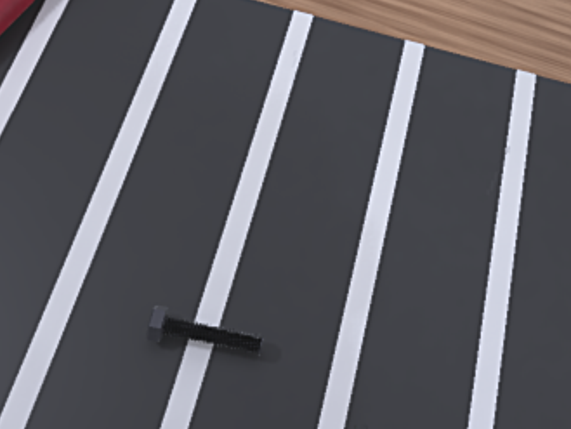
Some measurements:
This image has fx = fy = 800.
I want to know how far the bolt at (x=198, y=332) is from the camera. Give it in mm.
156 millimetres
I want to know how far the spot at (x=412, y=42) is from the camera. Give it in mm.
197 millimetres
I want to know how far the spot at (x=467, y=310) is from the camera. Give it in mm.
168 millimetres
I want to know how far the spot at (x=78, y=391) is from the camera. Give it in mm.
154 millimetres
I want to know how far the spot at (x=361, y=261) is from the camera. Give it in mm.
171 millimetres
